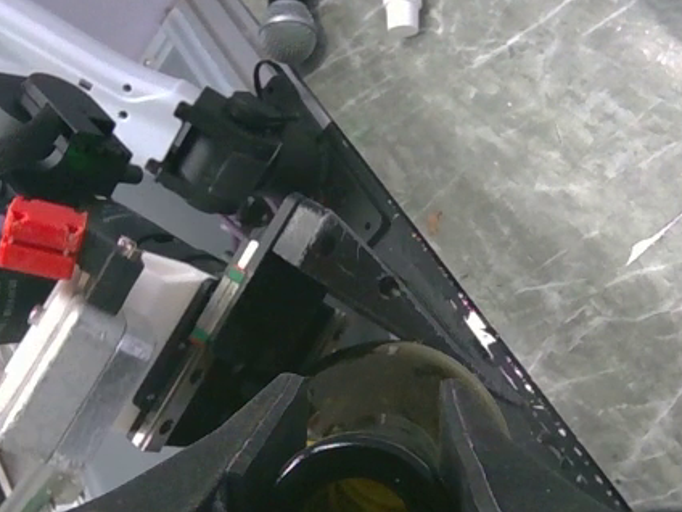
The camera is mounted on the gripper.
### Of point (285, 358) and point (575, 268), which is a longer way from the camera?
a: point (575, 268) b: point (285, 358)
a

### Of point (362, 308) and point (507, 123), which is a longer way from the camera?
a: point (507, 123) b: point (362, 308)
a

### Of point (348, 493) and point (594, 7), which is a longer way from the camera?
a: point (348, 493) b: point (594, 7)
b

